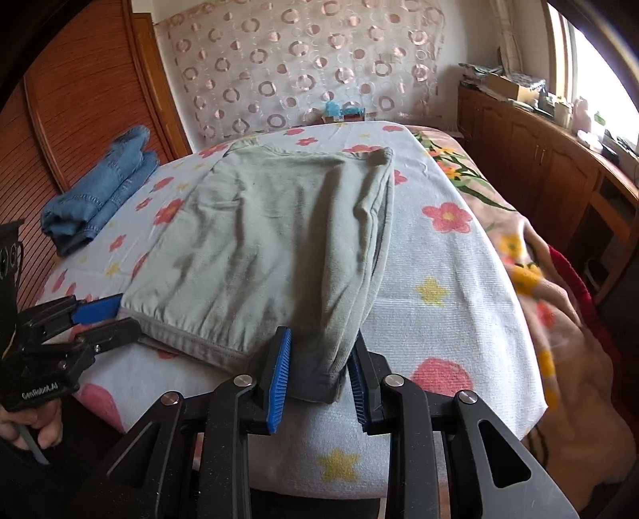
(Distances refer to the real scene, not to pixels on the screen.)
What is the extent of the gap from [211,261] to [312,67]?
6.579 feet

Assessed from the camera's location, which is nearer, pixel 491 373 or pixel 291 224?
pixel 491 373

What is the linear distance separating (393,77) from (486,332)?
6.683 ft

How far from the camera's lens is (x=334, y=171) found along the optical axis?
0.769 ft

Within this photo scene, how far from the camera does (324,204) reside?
20.2 cm

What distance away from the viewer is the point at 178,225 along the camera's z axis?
0.222 m

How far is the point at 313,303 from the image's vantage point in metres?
0.141

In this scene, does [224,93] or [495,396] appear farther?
[224,93]

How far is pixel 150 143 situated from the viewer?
3.183 ft

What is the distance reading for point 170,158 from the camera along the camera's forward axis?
3.737 feet

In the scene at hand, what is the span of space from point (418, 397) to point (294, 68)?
2135 mm

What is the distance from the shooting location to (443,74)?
4.177 ft

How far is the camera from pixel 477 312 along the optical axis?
0.420 feet

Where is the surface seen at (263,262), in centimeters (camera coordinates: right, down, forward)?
(-3.6, -0.8, 17.0)

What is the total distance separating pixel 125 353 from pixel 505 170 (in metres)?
1.754

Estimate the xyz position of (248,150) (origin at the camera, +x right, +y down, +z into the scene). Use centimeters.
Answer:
(-9.3, -17.0, 31.0)

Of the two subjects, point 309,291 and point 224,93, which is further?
point 224,93

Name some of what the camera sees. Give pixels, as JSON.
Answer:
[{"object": "blanket", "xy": [559, 304]}]
